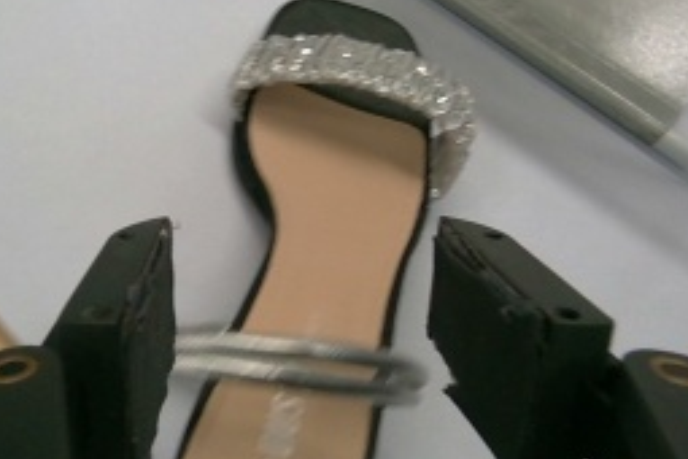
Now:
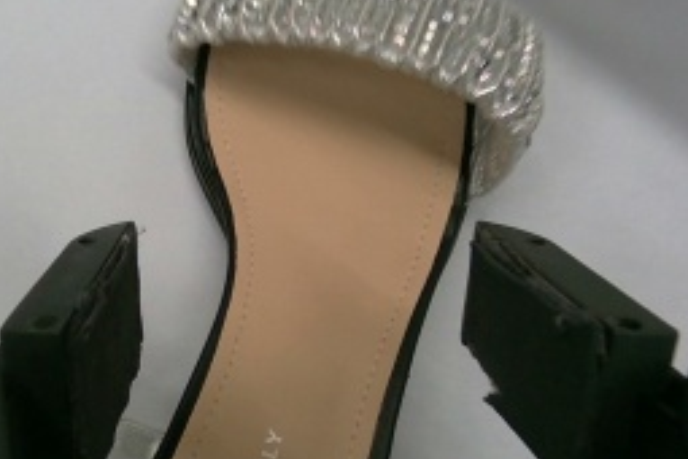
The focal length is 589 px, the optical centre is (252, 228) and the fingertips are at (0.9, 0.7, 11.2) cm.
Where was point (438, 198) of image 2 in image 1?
[409, 199]
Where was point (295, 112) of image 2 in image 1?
[311, 139]
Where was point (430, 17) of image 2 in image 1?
[407, 70]
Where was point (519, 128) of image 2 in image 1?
[461, 140]
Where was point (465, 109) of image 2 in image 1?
[424, 138]
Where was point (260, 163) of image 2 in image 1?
[289, 168]
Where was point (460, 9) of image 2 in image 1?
[423, 67]
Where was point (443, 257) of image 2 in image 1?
[411, 251]
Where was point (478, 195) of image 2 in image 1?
[436, 199]
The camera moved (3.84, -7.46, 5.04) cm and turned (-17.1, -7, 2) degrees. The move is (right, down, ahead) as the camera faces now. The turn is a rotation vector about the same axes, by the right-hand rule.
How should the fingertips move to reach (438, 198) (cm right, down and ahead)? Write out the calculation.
Match in image 1: (409, 199)
Lens distortion: small
With the camera's turn undone = (409, 199) rotated by (17.1, 7, -2) degrees = (498, 1)
Disparity in y = 1 - 198 = -197 px
Pixels from centre = 1 - 228 = -227 px
Depth = (focal length * move down - pixels from centre * move ahead) / disparity = (589 * (-7.46) - (-227) * 5.04) / (-197) = (-4393.94 - (-1144.08)) / (-197) = -3249.86 / (-197) = 16.5 cm
Right of the camera = (x - centre x) * depth / focal length = (438 - 252) * 16.5 / 589 = 5.2 cm
Down from the camera = (y - centre y) * depth / focal length = (198 - 228) * 16.5 / 589 = -0.8 cm
From the fingertips = (right, down, depth) - fingertips = (5.2, -0.8, 16.5) - (0.9, 0.7, 11.2) = (4.3, -1.5, 5.3) cm
Is that point where the fingertips would close? no
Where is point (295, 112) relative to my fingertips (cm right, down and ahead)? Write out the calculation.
Match in image 1: (311, 139)
Lens distortion: small
With the camera's turn undone = (311, 139) rotated by (17.1, 7, -2) degrees = (388, -63)
Disparity in y = -63 - 112 = -175 px
Pixels from centre = -63 - 228 = -291 px
Depth = (focal length * move down - pixels from centre * move ahead) / disparity = (589 * (-7.46) - (-291) * 5.04) / (-175) = (-4393.94 - (-1466.64)) / (-175) = -2927.3 / (-175) = 16.7 cm
Right of the camera = (x - centre x) * depth / focal length = (295 - 252) * 16.7 / 589 = 1.2 cm
Down from the camera = (y - centre y) * depth / focal length = (112 - 228) * 16.7 / 589 = -3.3 cm
From the fingertips = (right, down, depth) - fingertips = (1.2, -3.3, 16.7) - (0.9, 0.7, 11.2) = (0.3, -4.0, 5.5) cm
Is that point where the fingertips would close? no
